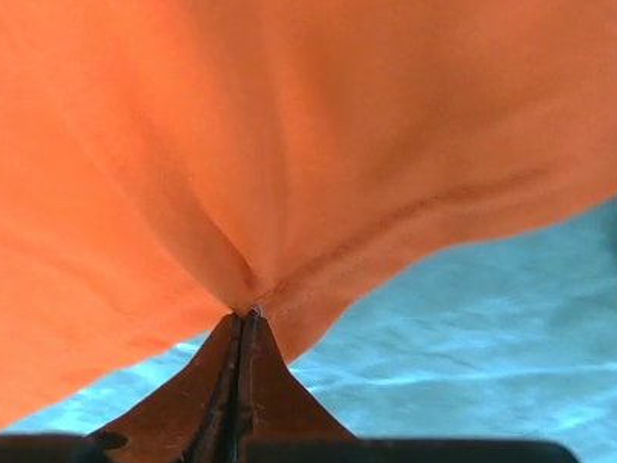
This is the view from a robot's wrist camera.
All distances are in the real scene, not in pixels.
the spot at pixel x=507, y=85 ↔ the spot at pixel x=52, y=315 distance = 137 mm
Distance (the spot at pixel x=441, y=296, the spot at pixel x=286, y=164) = 81 mm
Euclidean distance the spot at pixel x=298, y=77 to the spot at pixel x=527, y=17 = 49 mm
